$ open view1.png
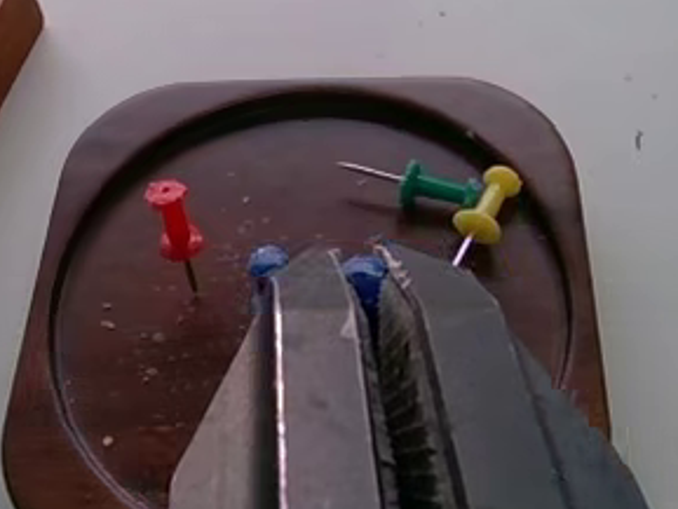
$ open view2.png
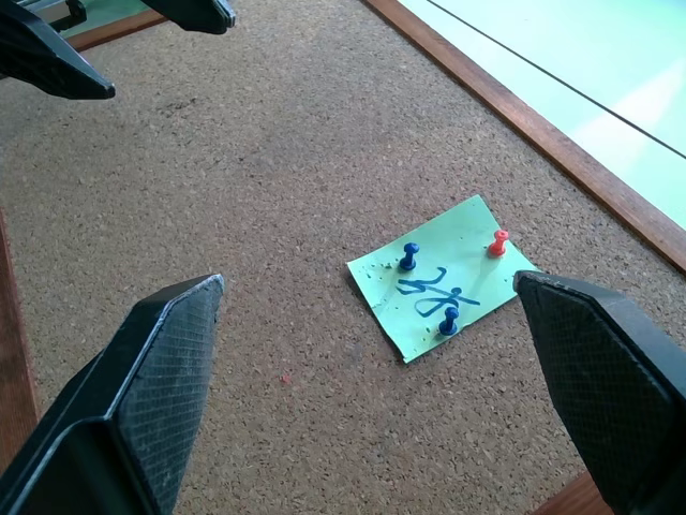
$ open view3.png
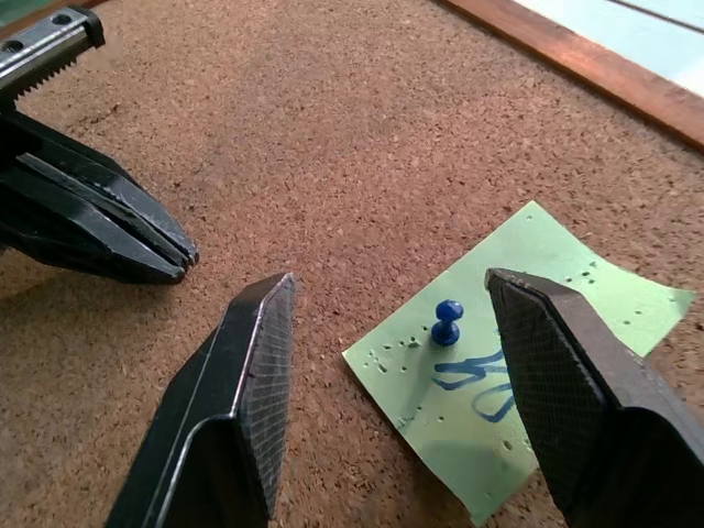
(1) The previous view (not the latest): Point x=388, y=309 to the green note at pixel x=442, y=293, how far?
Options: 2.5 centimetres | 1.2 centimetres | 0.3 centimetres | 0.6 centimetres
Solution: 2.5 centimetres
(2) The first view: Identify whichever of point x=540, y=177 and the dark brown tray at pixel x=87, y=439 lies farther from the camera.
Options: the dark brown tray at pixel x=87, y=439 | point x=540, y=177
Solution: point x=540, y=177
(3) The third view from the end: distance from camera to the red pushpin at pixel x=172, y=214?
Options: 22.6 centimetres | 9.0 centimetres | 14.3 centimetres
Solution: 14.3 centimetres
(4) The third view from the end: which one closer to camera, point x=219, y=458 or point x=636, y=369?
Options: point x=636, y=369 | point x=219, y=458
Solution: point x=219, y=458
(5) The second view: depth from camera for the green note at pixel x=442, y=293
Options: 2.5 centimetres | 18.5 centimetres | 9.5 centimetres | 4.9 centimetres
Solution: 18.5 centimetres
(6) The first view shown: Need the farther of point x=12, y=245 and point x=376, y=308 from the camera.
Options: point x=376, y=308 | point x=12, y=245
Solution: point x=12, y=245
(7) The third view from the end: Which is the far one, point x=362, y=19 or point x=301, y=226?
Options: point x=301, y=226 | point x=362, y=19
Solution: point x=362, y=19
